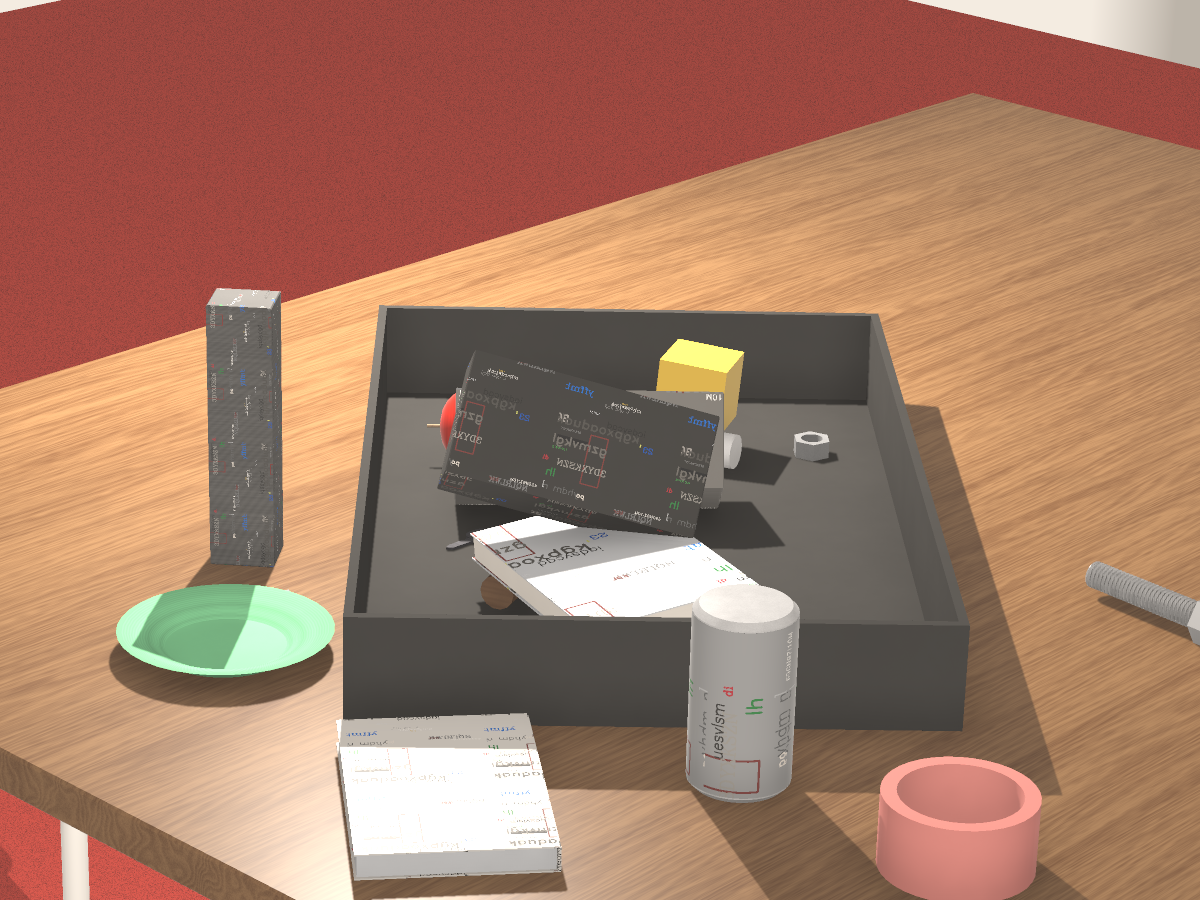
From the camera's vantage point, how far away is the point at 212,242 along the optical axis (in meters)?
5.987

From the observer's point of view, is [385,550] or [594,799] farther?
[385,550]

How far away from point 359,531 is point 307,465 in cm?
31.6

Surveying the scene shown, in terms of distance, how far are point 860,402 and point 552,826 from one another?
0.799 m

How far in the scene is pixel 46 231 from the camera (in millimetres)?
6021

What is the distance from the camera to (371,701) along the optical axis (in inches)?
85.83

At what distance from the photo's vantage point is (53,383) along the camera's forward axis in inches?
108.03

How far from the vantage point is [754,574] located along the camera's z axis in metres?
2.416

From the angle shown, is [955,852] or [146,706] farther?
[146,706]

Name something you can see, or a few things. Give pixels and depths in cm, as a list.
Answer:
- book (445, 797): 205.7 cm
- nut (811, 446): 261.6 cm

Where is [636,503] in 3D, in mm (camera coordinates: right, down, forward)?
(25, 37, 2328)

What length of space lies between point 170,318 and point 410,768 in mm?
3594

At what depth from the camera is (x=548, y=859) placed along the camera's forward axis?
6.586 ft

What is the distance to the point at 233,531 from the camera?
2.404 m

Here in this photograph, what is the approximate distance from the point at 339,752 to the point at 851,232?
116.4 cm

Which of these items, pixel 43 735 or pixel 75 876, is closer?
pixel 43 735

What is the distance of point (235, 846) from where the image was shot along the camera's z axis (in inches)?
79.86

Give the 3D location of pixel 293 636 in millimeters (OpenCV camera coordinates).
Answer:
(-207, 126, 2290)
